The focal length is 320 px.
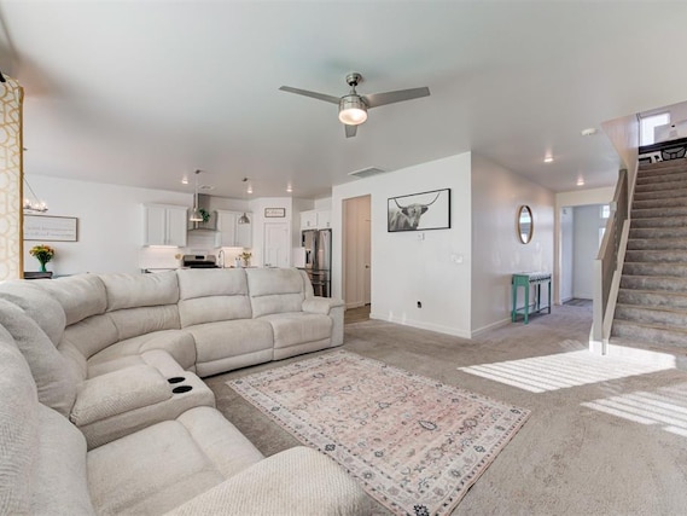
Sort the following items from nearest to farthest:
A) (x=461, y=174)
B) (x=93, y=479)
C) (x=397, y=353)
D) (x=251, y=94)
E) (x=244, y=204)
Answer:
(x=93, y=479) < (x=251, y=94) < (x=397, y=353) < (x=461, y=174) < (x=244, y=204)

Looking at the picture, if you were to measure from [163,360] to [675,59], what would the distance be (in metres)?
4.24

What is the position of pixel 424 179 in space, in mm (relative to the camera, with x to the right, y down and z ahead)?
(1258, -1227, 4981)

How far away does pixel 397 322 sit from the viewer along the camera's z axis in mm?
5346

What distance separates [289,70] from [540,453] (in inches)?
121

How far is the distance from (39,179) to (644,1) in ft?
26.4

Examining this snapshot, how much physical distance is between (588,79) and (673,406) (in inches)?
103

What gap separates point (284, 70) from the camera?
8.00 feet

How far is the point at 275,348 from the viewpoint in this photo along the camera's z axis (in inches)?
132

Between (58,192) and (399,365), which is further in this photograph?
(58,192)

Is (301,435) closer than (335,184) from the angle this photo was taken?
Yes

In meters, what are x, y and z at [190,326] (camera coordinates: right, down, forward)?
(-1.54, 0.69, 3.15)

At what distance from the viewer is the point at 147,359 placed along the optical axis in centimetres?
217

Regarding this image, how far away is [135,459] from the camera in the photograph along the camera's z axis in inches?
45.4

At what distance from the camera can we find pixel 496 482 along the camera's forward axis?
1.64 metres

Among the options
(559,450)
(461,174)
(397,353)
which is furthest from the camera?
(461,174)

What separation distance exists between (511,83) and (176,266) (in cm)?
692

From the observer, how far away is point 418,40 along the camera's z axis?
2.10m

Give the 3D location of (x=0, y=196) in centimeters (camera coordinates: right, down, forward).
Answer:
(-256, -46, 232)

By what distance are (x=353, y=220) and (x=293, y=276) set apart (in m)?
2.84

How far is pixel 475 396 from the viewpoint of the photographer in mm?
2579

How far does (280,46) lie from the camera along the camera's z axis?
2.16m

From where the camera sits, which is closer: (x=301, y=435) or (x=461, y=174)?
(x=301, y=435)
